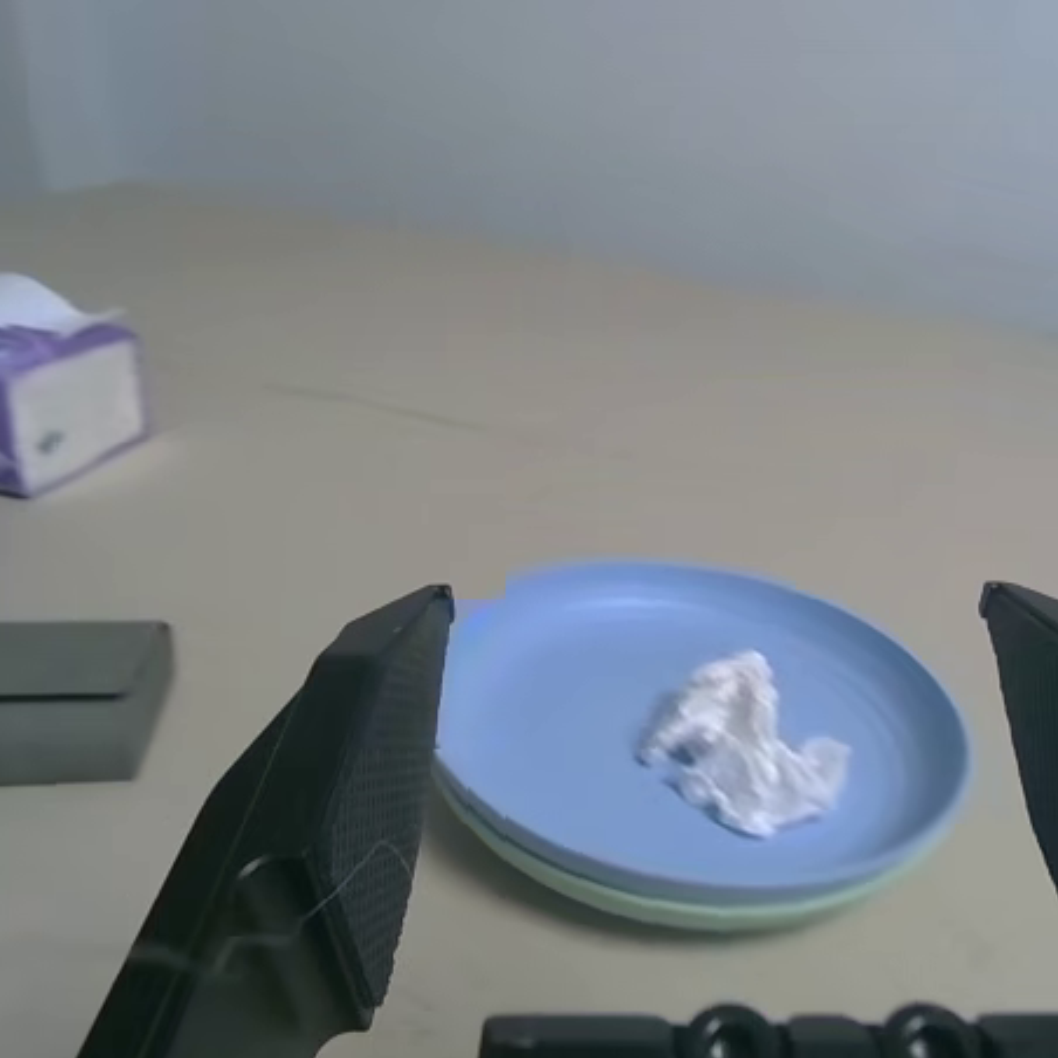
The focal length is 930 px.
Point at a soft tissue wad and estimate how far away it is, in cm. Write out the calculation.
Pixel: (740, 743)
Opposite edges: (682, 689), (819, 813)
Apparent size = √((819 − 682)² + (813 − 689)²) = 185 px
True size ≈ 6.6 cm
Depth = focal length × true size ÷ apparent size = 930 × 6.6 ÷ 185 = 33.2 cm
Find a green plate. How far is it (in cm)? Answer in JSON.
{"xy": [682, 916], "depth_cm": 26.7}
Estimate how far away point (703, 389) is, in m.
0.766
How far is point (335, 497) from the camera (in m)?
0.502
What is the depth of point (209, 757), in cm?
32.0
